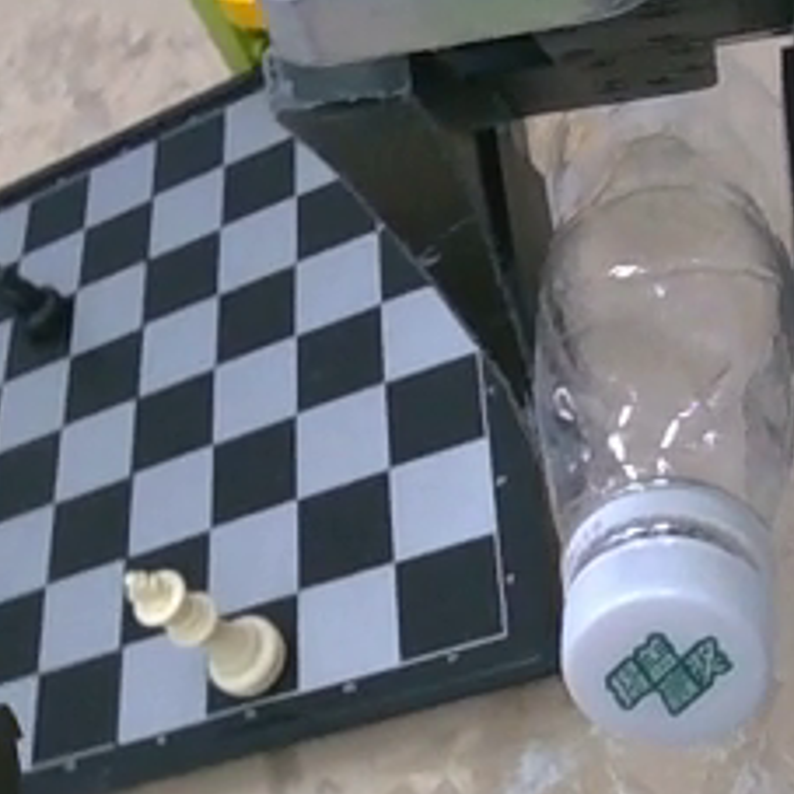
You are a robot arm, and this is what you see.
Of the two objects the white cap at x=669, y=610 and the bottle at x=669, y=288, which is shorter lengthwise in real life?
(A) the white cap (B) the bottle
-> A
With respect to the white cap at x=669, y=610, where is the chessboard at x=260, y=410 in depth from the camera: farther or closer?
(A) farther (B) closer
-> A
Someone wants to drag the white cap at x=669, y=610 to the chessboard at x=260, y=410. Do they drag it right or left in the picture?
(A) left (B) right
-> A
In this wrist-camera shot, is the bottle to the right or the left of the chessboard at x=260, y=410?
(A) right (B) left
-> A
